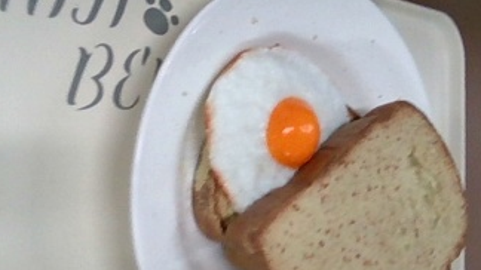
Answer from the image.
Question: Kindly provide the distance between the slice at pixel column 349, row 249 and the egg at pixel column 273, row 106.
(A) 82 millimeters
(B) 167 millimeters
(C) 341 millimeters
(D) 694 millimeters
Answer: A

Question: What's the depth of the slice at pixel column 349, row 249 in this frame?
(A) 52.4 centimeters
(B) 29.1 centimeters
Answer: B

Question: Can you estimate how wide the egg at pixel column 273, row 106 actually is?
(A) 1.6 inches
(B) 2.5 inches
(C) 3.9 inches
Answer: B

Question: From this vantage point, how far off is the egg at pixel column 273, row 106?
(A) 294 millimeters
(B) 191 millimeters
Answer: A

